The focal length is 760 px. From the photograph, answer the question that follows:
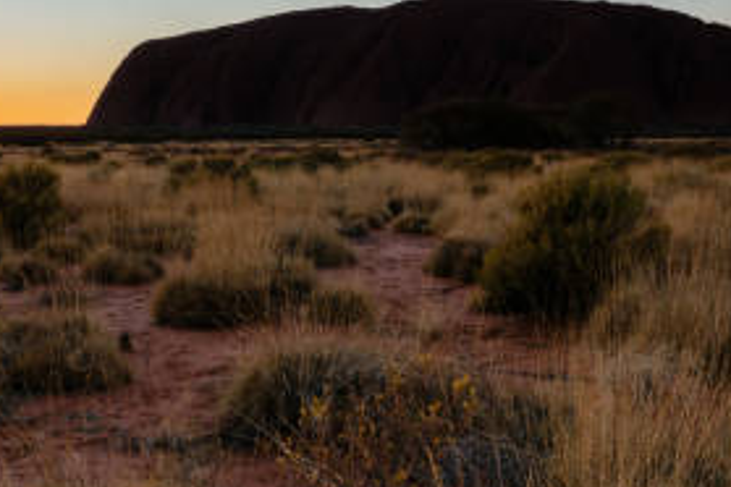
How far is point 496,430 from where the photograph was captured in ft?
11.6

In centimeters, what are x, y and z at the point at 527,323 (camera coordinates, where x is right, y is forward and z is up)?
(135, 651, -66)

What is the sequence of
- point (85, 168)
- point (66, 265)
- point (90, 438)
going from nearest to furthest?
point (90, 438), point (66, 265), point (85, 168)

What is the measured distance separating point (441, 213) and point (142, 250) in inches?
206

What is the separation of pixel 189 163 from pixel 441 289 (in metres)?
16.5

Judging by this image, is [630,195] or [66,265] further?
[66,265]

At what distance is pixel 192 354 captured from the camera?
225 inches

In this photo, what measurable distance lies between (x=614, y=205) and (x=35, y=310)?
527 centimetres

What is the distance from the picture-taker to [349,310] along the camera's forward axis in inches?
243

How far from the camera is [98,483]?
115 inches

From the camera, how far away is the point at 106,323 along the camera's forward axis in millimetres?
6365

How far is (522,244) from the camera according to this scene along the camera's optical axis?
677cm

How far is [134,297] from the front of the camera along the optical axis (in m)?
7.70

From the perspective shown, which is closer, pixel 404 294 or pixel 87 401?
pixel 87 401

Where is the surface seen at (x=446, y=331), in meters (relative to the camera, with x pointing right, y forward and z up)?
(0.61, 5.92, -0.67)

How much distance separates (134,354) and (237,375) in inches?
62.8

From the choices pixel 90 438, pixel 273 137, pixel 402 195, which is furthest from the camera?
pixel 273 137

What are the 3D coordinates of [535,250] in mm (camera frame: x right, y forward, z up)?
(1445, 6601, -46)

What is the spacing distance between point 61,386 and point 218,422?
3.79 feet

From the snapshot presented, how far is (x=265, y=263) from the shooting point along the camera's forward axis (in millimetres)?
7274

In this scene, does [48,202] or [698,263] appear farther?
[48,202]

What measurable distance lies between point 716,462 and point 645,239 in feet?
16.6

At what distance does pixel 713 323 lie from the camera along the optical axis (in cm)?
509
